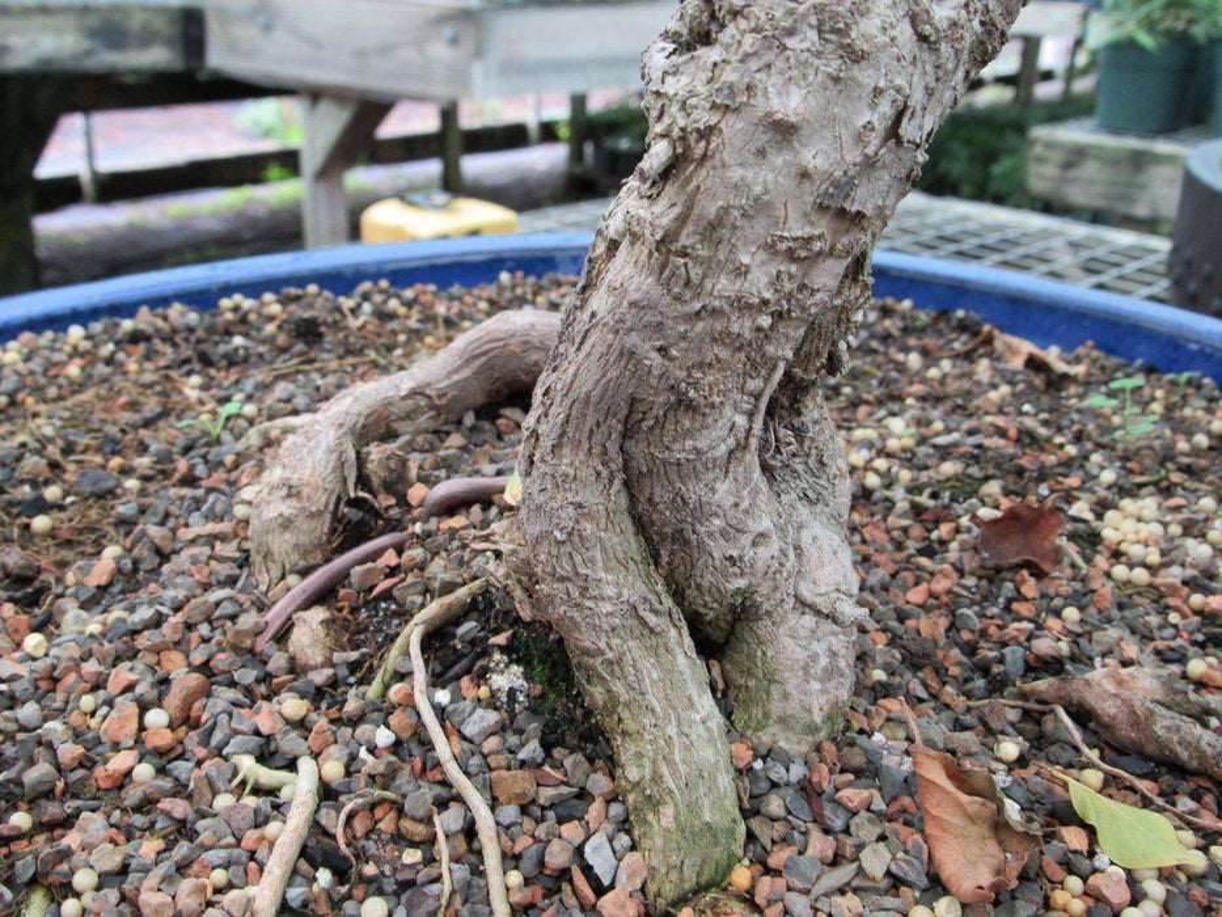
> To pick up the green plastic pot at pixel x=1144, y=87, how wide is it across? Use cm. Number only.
15
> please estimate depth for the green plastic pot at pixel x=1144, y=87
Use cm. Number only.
229
